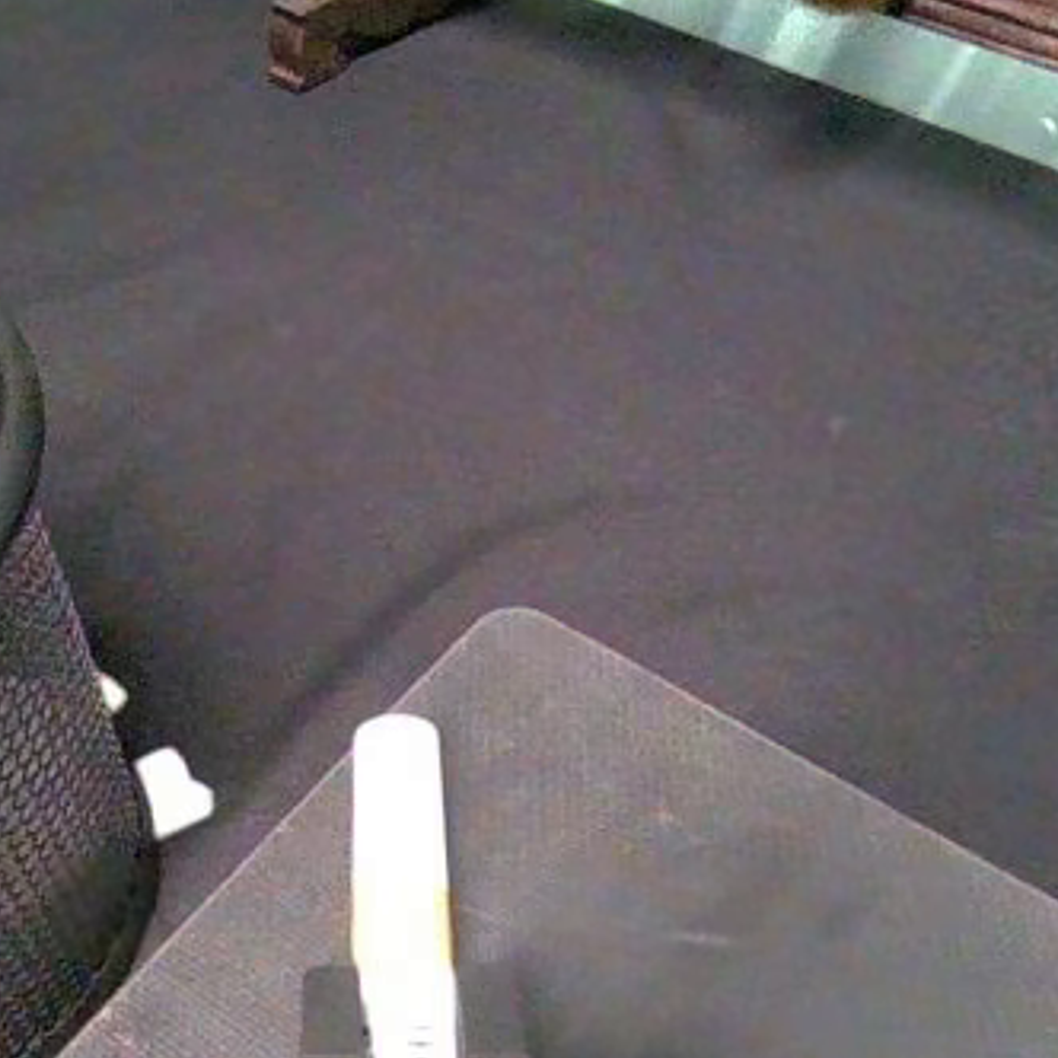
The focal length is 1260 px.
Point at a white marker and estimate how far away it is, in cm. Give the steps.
Position in the image: (403, 944)
Opposite edges: (361, 989), (453, 984)
Apparent size = √((453 − 361)² + (989 − 984)²) = 92 px
Physical size ≈ 1.2 cm
Distance = focal length × physical size ÷ apparent size = 1260 × 1.2 ÷ 92 = 16.4 cm
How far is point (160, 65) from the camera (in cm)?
38.5
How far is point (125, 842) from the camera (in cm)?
19.0
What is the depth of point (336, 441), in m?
0.272
